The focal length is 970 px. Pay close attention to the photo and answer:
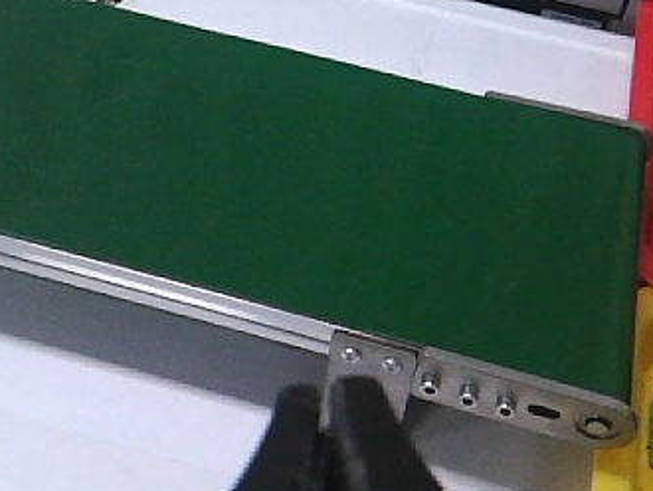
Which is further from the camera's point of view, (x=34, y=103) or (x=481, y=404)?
(x=34, y=103)

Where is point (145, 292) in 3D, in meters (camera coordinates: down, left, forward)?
(0.018, 0.070, 0.378)

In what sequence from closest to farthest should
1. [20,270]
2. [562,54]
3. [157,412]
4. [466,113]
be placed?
[20,270]
[157,412]
[466,113]
[562,54]

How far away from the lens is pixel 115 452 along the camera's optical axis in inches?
15.79

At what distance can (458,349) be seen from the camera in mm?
360

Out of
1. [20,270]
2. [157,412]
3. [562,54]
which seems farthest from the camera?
[562,54]

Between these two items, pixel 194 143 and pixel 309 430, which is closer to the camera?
pixel 309 430

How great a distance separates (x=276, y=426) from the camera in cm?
10.1

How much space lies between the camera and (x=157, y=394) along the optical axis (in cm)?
42.0

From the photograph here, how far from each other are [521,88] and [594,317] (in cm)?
22.9

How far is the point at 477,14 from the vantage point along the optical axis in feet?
2.01

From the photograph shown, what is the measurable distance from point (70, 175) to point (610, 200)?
0.746 feet

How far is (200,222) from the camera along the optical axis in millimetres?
391

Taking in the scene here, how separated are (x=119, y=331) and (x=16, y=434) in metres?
0.06

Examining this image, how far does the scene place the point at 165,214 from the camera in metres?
0.39

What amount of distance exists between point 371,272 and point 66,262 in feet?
0.39

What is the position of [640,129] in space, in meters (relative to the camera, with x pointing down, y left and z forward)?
(-0.053, -0.144, 0.447)

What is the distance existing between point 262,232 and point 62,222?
79mm

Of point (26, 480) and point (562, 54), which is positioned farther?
point (562, 54)

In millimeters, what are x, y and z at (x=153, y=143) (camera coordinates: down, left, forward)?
(-44, 75, 418)

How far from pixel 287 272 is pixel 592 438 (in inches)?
5.04

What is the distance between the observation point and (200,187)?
1.325 ft

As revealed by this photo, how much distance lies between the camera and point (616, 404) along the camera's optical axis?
0.35 metres
